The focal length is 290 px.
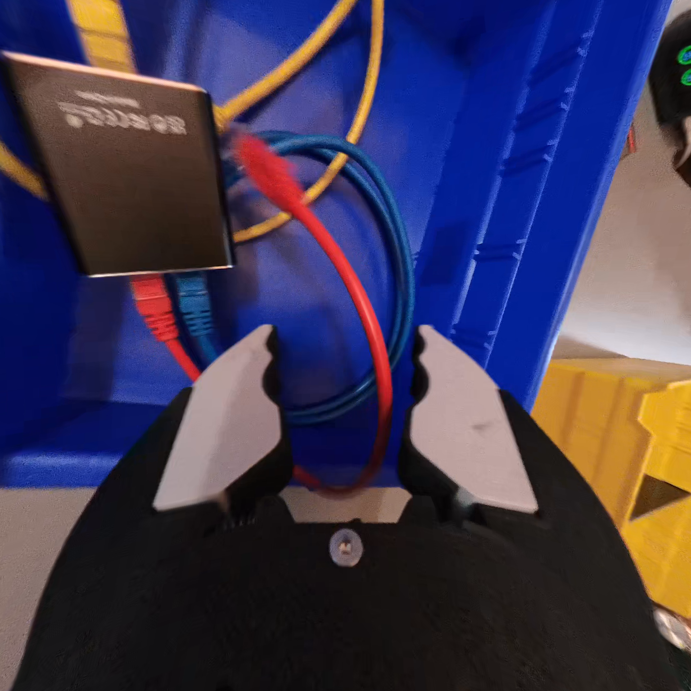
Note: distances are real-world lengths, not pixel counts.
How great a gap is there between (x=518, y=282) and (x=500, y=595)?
0.13 meters

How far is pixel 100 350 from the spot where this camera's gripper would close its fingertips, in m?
0.13

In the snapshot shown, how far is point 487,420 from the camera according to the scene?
0.08 m

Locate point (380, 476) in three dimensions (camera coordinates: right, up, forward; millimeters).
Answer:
(19, -73, 161)

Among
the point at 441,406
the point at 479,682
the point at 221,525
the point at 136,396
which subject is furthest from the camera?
the point at 136,396

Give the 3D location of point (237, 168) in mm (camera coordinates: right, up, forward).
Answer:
(-51, 83, 136)

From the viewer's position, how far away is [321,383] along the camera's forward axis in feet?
0.67

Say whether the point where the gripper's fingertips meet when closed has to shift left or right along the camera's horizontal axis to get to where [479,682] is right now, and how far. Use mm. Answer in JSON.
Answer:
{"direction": "right", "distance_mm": 17}

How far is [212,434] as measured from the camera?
0.07m

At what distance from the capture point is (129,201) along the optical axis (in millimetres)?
95

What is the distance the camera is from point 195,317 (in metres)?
0.12

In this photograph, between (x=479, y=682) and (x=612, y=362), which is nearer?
(x=479, y=682)

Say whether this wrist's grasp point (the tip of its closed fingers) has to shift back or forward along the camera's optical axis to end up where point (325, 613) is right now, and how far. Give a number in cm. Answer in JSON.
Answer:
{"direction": "back", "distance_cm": 10.2}

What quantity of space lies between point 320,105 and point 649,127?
0.34 meters

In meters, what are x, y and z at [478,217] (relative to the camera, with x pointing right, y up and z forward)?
(0.076, 0.073, 0.165)

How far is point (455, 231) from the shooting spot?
0.589 feet

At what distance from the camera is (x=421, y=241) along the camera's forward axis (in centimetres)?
20.6

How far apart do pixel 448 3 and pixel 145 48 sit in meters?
0.16

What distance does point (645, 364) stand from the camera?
281 millimetres

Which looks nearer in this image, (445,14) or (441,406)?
(441,406)

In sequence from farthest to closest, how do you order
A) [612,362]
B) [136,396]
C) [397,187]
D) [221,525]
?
[612,362]
[397,187]
[136,396]
[221,525]

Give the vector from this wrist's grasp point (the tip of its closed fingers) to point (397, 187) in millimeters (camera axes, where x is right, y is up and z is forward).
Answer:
(34, 97, 48)

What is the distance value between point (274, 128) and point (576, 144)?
0.485ft

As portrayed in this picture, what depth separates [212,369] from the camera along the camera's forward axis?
0.10m

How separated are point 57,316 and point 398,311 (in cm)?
18.1

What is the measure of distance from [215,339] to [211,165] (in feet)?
0.32

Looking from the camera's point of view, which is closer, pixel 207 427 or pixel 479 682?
pixel 479 682
